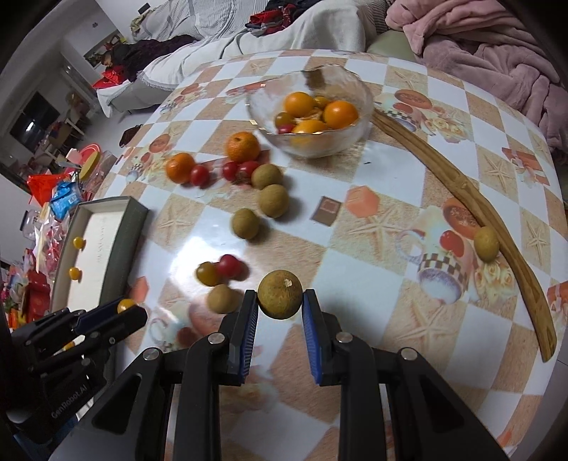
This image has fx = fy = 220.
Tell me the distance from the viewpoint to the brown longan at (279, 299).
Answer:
In this image, the depth of the brown longan at (279, 299) is roughly 4.3 inches.
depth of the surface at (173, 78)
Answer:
From where the picture was taken, the surface at (173, 78) is about 35.2 inches away.
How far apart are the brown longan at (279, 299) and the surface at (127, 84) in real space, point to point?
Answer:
A string stretched from the brown longan at (279, 299) to the surface at (127, 84) would measure 88.5 inches.
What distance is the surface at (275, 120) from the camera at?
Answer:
The surface at (275, 120) lies at roughly 8.3 inches from the camera.
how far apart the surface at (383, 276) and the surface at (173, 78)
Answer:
Between the surface at (383, 276) and the surface at (173, 78), the distance is 55.7 inches.
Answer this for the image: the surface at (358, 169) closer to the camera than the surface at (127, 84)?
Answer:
Yes
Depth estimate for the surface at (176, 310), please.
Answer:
Relative to the camera, the surface at (176, 310) sits at a depth of 7.3 inches.
